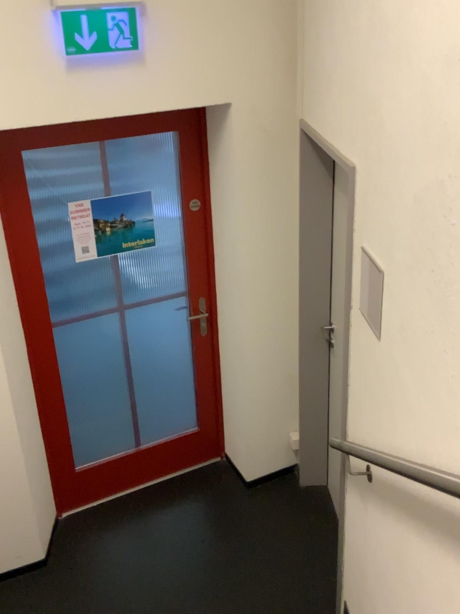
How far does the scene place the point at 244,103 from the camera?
2898 millimetres

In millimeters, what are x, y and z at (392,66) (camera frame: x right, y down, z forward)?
(407, -604, 1639)

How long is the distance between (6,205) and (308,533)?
2.18 meters

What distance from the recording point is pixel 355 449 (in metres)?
1.97

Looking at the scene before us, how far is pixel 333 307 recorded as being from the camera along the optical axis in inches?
124

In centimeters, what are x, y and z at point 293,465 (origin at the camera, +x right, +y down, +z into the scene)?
(36, 90, 376)

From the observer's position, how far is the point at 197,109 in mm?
3041

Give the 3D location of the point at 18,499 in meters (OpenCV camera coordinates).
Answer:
(-0.99, 0.90, 3.07)

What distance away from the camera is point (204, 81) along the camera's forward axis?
2756 millimetres

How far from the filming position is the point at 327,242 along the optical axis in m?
3.06

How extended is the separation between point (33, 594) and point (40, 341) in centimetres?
118

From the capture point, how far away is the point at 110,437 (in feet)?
11.9

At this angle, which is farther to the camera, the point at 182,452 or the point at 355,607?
the point at 182,452

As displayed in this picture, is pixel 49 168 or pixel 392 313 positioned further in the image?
pixel 49 168

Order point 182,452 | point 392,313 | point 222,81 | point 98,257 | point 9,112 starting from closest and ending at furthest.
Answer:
point 392,313 → point 9,112 → point 222,81 → point 98,257 → point 182,452

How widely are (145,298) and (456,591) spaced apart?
2286 mm

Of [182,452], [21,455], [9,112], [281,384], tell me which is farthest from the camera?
[182,452]

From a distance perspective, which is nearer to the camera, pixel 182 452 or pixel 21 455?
pixel 21 455

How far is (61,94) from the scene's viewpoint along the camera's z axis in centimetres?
250

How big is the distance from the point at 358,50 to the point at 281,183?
114 cm

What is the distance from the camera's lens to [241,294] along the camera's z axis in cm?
334

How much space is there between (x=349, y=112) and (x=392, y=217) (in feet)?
1.69

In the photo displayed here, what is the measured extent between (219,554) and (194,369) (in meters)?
1.00
